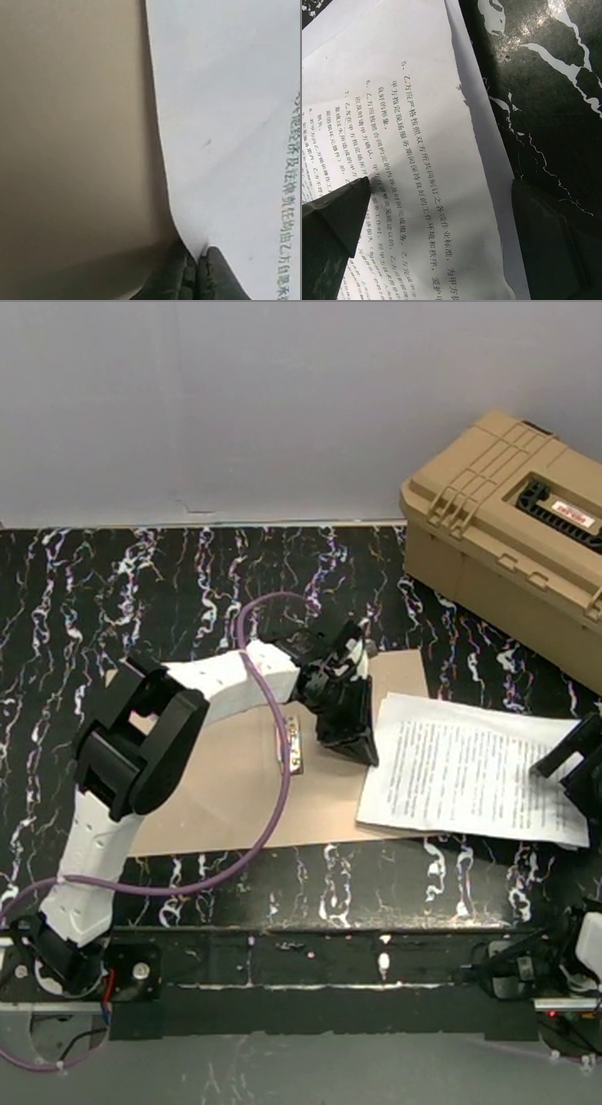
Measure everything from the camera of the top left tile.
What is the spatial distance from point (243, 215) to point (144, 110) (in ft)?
0.140

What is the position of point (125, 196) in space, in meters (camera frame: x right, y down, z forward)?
(-0.005, 0.009, 0.121)

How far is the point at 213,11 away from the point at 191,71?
0.012 meters

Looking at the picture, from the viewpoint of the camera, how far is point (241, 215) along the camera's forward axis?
0.139 m

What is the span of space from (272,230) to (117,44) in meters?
0.070

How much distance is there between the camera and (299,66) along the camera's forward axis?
12.3 cm

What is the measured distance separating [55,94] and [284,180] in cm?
6.4

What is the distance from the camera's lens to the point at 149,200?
126 mm

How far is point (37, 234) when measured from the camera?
11.4 cm

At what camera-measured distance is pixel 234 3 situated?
0.350 ft

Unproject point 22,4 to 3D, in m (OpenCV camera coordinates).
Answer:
(-0.018, -0.020, 0.087)

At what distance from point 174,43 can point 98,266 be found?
5.2 cm

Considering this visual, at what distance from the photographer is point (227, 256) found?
0.144m

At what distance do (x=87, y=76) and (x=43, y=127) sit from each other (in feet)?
0.037

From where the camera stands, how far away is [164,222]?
13.3 centimetres

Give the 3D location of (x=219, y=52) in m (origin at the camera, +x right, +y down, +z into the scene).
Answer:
(0.013, -0.018, 0.111)

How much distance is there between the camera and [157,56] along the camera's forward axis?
10.5 centimetres

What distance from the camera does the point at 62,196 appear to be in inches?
4.41
